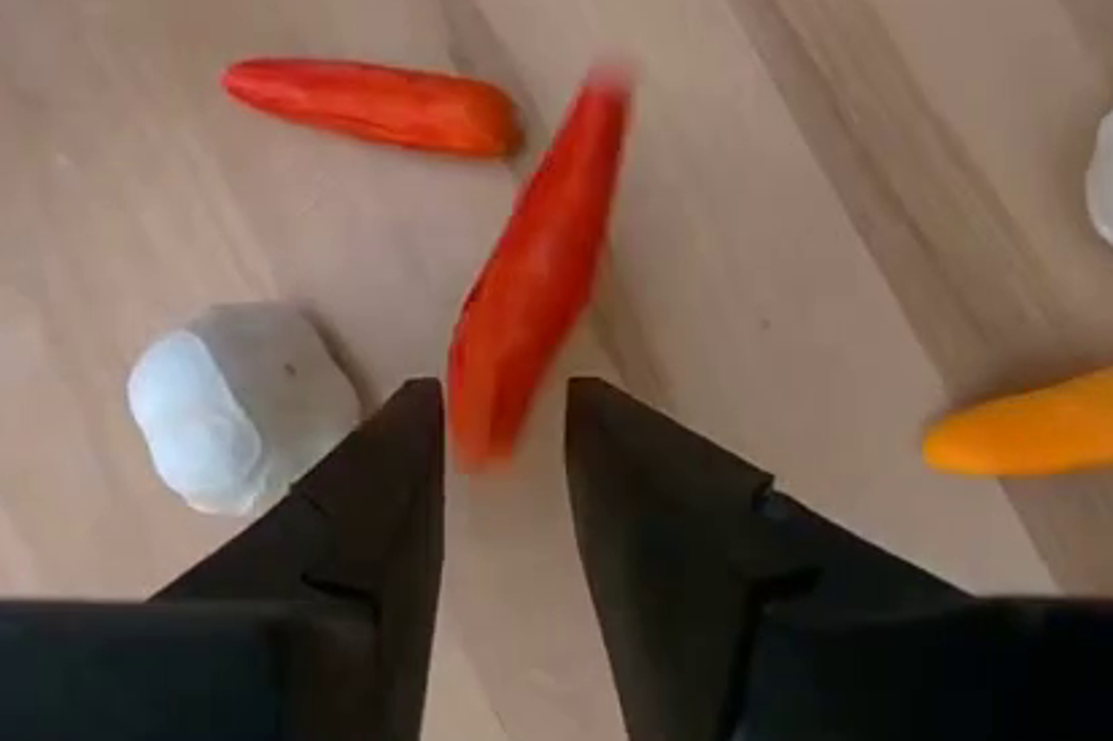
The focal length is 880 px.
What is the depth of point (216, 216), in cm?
16.4
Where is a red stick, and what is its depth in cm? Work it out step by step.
Location: (537, 270)
Opposite edges: (454, 447), (632, 90)
Apparent size = √((632 − 454)² + (447 − 90)²) = 399 px
Real size ≈ 7.0 cm
Distance from the camera = focal length × real size / apparent size = 880 × 7.0 / 399 = 15.4 cm
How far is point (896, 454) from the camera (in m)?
0.144
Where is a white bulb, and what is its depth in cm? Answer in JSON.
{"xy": [238, 405], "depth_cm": 13.3}
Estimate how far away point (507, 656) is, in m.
0.153
